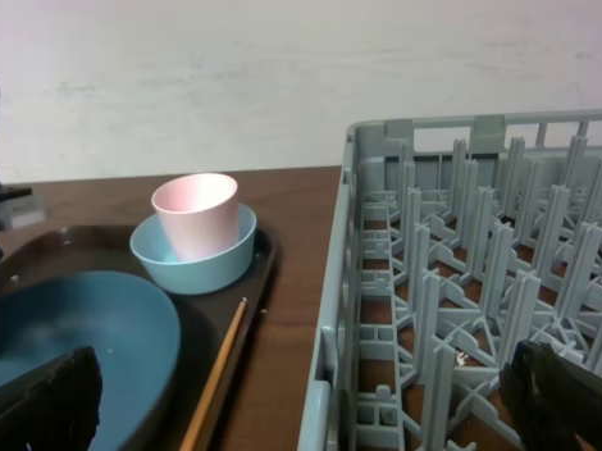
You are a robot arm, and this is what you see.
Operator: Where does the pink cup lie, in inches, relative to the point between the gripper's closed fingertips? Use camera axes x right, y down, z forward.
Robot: (-3.6, -1.4, 10.0)
